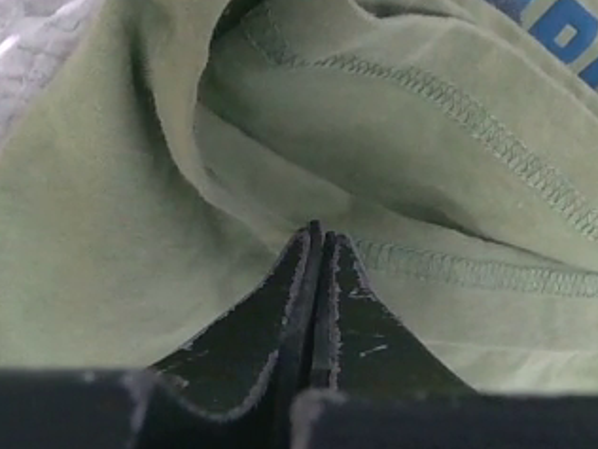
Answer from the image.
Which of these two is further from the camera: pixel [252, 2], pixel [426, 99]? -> pixel [426, 99]
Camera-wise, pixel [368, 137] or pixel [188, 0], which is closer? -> pixel [188, 0]
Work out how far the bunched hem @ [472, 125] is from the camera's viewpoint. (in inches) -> 6.5
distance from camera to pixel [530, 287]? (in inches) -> 7.4
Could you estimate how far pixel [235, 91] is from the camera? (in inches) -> 5.7
